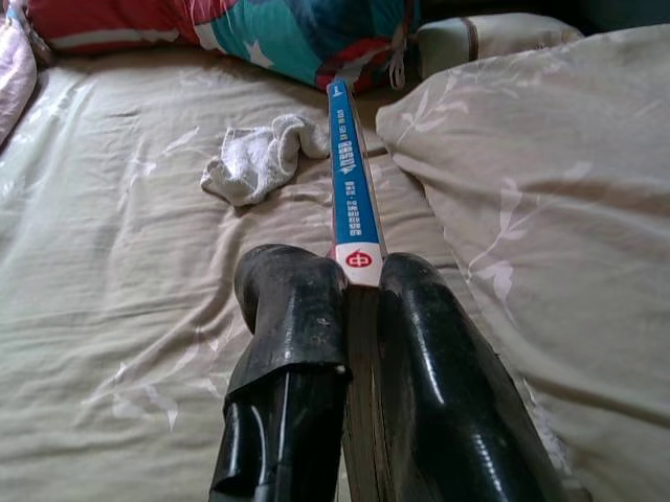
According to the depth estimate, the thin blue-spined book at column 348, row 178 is 5 in from the camera.
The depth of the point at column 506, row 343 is 13 in.
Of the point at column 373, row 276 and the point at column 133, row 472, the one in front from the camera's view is the point at column 373, row 276.
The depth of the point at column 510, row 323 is 13 in.
